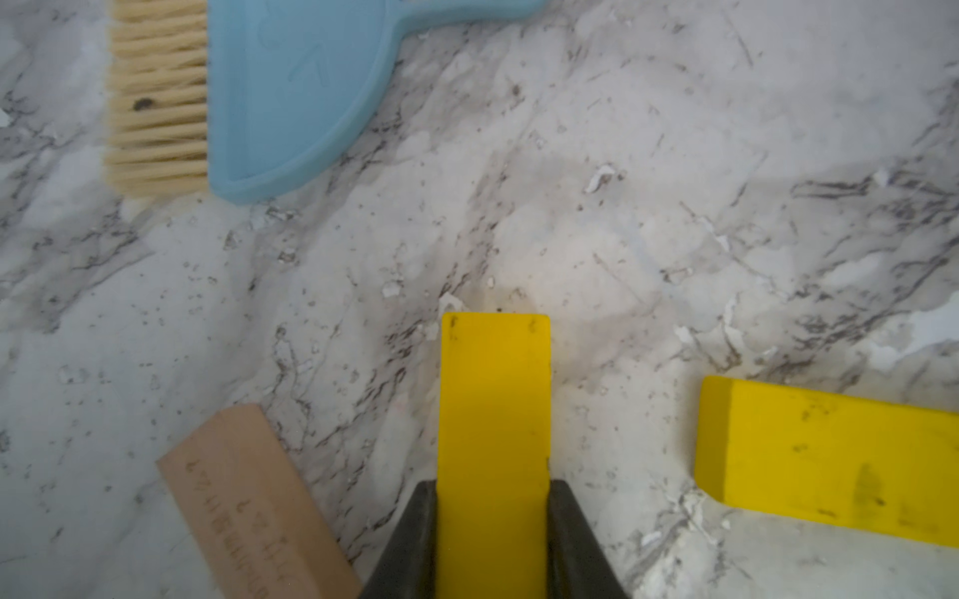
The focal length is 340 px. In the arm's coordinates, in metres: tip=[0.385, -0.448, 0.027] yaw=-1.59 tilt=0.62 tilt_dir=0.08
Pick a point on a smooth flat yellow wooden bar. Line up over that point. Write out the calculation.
Smooth flat yellow wooden bar: at (493, 400)
Spot straight below the gripper: (484, 495)
Offset right in the picture: about 0.003 m
Offset up in the picture: about 0.026 m
Picture right, in the arm's axes = (cos(yaw), sin(yaw)) = (cos(-1.59), sin(-1.59)) = (-0.019, -1.000)
Picture up, in the arm's axes = (-sin(yaw), cos(yaw)) = (1.000, -0.019)
Move = offset right * picture right + offset up * picture up = 0.003 * (-0.019, -1.000) + 0.026 * (1.000, -0.019) = (0.026, -0.003) m
Target = tip + move = (0.385, -0.448) + (0.026, -0.003) = (0.411, -0.451) m
Length of the move = sqrt(0.026^2 + (-0.003)^2) = 0.026 m
Lined up already (within 0.02 m)? 0.026 >= 0.02, so no
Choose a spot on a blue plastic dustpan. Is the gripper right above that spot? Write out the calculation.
Blue plastic dustpan: at (301, 94)
Spot straight below the gripper: (484, 495)
Offset right in the picture: about -0.062 m
Offset up in the picture: about 0.121 m
Picture right, in the arm's axes = (cos(yaw), sin(yaw)) = (cos(-1.59), sin(-1.59)) = (-0.019, -1.000)
Picture up, in the arm's axes = (-sin(yaw), cos(yaw)) = (1.000, -0.019)
Move = offset right * picture right + offset up * picture up = -0.062 * (-0.019, -1.000) + 0.121 * (1.000, -0.019) = (0.122, 0.060) m
Target = tip + move = (0.385, -0.448) + (0.122, 0.060) = (0.507, -0.388) m
Length of the move = sqrt(0.122^2 + 0.060^2) = 0.136 m
Lined up (within 0.02 m)? 0.136 >= 0.02, so no
